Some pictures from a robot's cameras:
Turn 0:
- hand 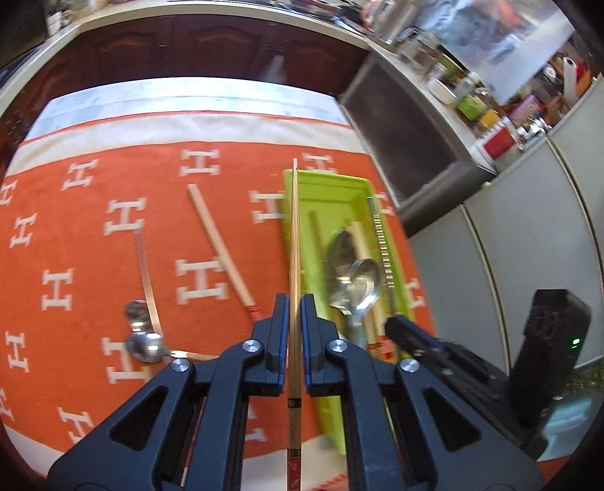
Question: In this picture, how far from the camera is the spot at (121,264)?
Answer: 7.2 inches

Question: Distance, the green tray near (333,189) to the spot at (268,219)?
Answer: 3.6 inches

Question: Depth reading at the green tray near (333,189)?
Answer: 11.4 inches

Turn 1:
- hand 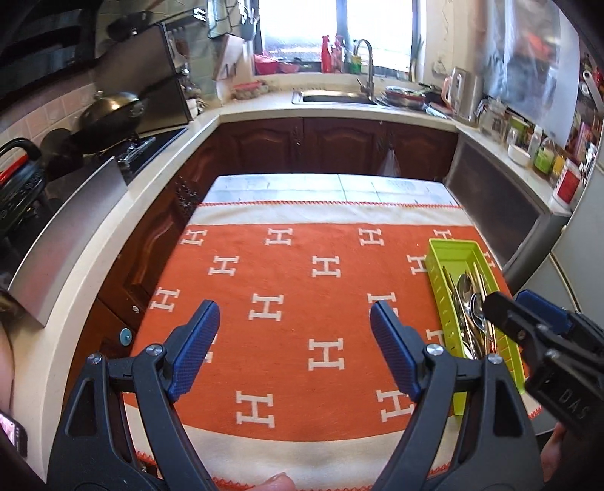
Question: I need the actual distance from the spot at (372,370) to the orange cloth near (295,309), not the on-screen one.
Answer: 5.5 inches

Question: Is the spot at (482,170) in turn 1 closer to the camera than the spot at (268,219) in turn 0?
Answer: nope

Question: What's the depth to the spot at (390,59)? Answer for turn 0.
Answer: 24.1 inches

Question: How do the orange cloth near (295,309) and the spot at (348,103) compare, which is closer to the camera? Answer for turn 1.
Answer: the orange cloth near (295,309)

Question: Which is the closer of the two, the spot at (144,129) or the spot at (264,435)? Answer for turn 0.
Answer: the spot at (264,435)

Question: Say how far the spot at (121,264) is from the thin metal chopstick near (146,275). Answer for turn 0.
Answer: 1.2 inches

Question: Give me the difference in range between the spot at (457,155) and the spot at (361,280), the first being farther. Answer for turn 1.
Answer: 19.5 inches

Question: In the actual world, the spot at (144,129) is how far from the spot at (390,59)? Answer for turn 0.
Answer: 32.8 inches

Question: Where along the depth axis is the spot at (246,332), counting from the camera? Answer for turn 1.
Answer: 11.9 inches

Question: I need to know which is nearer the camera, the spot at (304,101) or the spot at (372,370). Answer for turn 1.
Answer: the spot at (372,370)

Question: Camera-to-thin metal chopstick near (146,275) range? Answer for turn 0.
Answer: 7.5 inches

